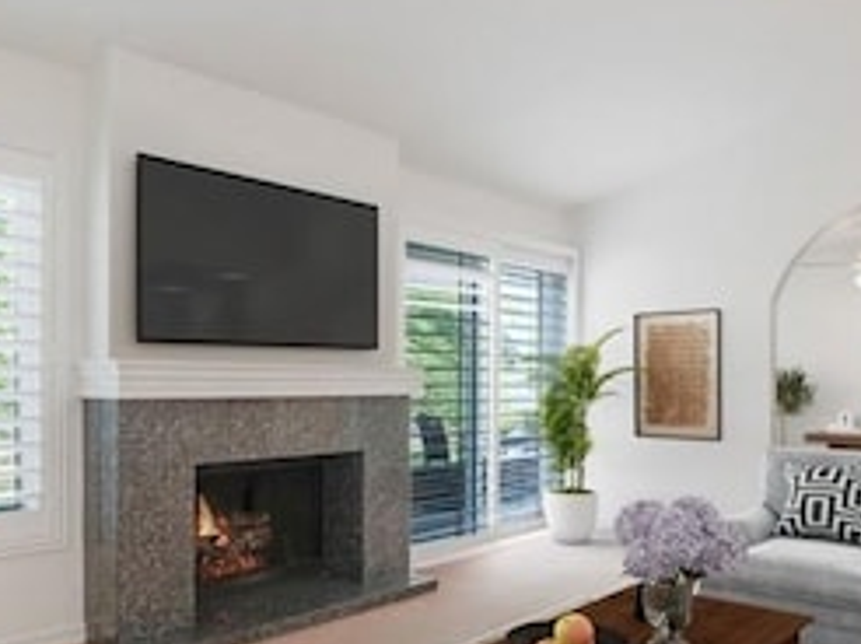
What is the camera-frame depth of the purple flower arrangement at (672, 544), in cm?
237.7
